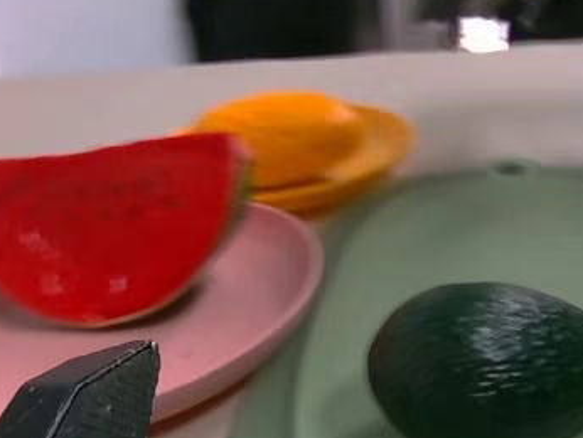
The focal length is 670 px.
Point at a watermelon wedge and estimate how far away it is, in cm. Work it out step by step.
Location: (95, 238)
Endpoints: (95, 150), (115, 322)
Size in pixels = sqrt((115 - 95)^2 + (322 - 150)^2) = 173 px
Physical size ≈ 7.9 cm
Distance from the camera = focal length * physical size / size in pixels = 670 * 7.9 / 173 = 30.6 cm
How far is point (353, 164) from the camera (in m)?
0.41
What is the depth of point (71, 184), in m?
0.30
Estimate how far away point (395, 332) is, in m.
0.20
